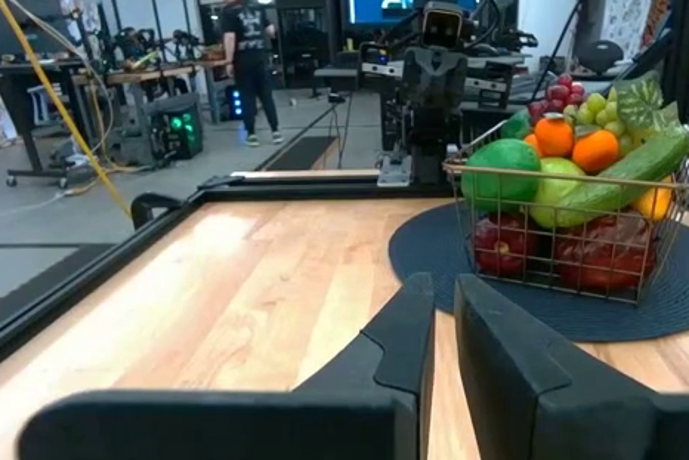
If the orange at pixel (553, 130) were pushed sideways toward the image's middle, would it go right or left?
left
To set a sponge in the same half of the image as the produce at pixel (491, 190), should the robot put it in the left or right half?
right
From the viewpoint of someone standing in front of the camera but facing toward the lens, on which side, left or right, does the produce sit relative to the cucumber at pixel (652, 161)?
right
